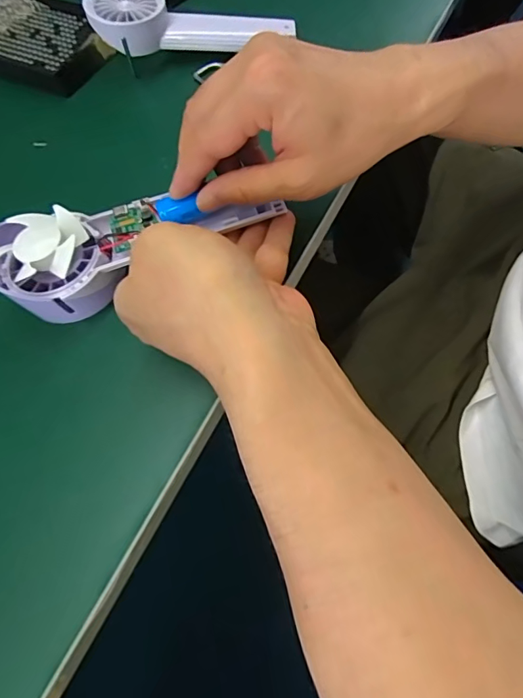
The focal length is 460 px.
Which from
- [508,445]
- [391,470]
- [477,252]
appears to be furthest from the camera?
[477,252]

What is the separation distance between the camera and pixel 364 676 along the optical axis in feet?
0.566

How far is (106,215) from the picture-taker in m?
0.301

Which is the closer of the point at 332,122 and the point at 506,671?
the point at 506,671

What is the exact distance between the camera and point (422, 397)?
0.379m

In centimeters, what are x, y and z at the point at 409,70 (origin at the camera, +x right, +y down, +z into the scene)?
(8.0, -15.1, 21.3)

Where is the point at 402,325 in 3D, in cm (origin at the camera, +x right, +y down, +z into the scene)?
(13.1, -2.4, 40.5)

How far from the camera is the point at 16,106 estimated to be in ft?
1.271

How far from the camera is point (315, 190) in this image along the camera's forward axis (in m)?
0.231

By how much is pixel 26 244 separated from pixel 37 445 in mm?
112

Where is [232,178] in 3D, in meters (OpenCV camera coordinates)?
(-0.015, -0.098, 0.249)

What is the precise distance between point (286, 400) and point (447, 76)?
0.189m

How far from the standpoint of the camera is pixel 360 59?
0.215 meters

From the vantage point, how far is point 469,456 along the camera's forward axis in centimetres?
37.4

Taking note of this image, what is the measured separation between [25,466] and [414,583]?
0.699 ft

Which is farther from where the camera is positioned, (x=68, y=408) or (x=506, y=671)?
(x=68, y=408)

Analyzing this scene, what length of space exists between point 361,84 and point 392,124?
26 millimetres

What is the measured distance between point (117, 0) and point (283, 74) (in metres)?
0.260

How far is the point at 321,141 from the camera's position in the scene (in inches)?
8.16

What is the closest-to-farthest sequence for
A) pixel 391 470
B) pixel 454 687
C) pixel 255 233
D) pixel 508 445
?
pixel 454 687
pixel 391 470
pixel 255 233
pixel 508 445

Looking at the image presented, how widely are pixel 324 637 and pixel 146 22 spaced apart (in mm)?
412

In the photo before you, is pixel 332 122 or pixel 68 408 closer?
pixel 332 122

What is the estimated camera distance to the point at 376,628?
0.559 feet
